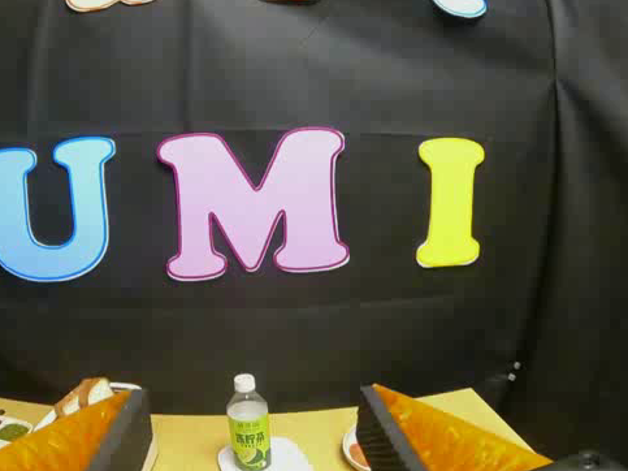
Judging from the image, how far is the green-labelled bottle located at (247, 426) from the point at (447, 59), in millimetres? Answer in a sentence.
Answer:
It's about 899 millimetres.
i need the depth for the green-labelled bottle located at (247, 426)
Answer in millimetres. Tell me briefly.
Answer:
546 millimetres or so.
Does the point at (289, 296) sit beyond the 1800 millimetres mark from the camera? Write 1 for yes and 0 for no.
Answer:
0
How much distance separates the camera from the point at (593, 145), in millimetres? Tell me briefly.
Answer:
About 824 millimetres from the camera.
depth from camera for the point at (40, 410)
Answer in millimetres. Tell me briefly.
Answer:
753 millimetres.
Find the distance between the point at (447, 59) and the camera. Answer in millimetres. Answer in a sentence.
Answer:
The camera is 839 millimetres from the point at (447, 59).
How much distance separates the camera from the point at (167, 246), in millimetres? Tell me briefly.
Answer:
Approximately 788 millimetres.
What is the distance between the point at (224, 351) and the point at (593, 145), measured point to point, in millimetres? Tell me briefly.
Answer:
~990 millimetres
